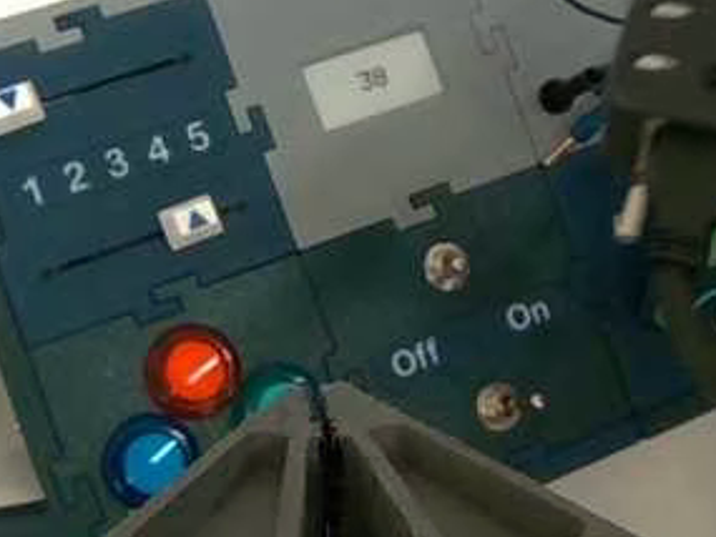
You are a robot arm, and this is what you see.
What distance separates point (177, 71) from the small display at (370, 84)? Straight line: 7.1 cm.
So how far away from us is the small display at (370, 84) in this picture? The camera is 39.8 cm from the small display at (370, 84).
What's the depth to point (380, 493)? That's 10.4 cm.
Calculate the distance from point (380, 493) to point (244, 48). Estimated: 30.1 cm.
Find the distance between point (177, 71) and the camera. The camera is 37.7 cm from point (177, 71).
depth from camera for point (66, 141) Its depth is about 36.2 cm.
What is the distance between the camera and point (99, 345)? Looks like 35.9 cm.
